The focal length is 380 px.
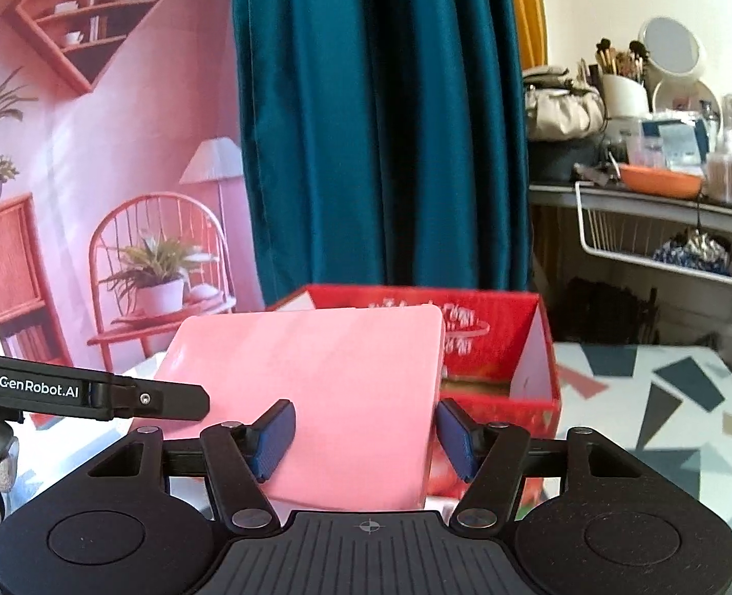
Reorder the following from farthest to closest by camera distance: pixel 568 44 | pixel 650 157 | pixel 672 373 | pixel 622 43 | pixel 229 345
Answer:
pixel 568 44 → pixel 622 43 → pixel 650 157 → pixel 672 373 → pixel 229 345

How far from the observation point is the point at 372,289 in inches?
18.70

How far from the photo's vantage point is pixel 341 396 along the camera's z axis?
149mm

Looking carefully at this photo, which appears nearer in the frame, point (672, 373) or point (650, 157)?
point (672, 373)

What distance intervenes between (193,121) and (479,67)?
0.776 m

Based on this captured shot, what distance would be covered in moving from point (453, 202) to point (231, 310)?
76.9cm

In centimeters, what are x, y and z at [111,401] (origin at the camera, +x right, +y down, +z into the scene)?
(-9.9, 3.9, 12.1)

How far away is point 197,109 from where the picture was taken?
0.906m

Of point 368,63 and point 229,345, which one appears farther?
point 368,63

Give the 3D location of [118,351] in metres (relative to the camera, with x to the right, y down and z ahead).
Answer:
(-0.693, 0.143, 0.899)

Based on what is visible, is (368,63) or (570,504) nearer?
(570,504)

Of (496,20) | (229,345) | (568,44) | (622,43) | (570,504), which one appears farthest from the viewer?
(568,44)

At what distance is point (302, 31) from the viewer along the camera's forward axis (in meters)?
0.472

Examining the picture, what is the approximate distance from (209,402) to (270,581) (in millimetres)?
140

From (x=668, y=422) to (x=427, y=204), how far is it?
0.466m

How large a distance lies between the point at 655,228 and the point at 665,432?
16.55 inches

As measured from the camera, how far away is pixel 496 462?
0.074m

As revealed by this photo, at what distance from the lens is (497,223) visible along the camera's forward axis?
23.56 inches

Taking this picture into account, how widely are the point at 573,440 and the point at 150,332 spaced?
109.2cm

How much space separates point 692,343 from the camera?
2.586 feet

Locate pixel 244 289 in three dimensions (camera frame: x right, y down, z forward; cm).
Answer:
(-36.3, -2.5, 110.1)

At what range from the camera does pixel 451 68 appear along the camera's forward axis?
1.587 feet

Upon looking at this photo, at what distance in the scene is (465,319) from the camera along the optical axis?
0.437 m
